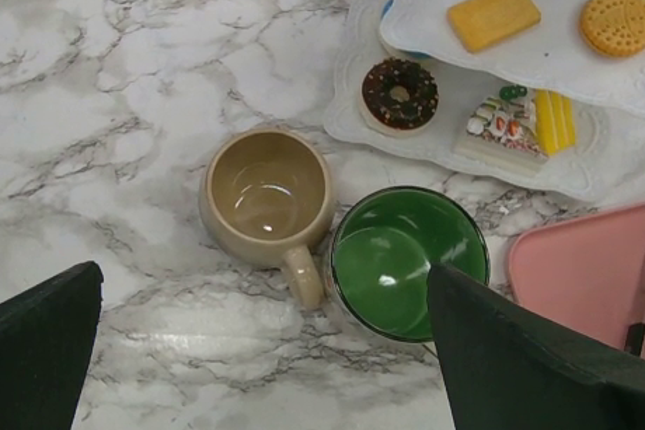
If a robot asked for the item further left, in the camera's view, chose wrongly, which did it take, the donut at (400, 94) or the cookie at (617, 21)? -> the cookie
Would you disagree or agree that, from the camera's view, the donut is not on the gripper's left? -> agree
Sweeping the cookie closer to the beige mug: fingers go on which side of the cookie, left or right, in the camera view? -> right
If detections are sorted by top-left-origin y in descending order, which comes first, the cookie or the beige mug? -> the beige mug
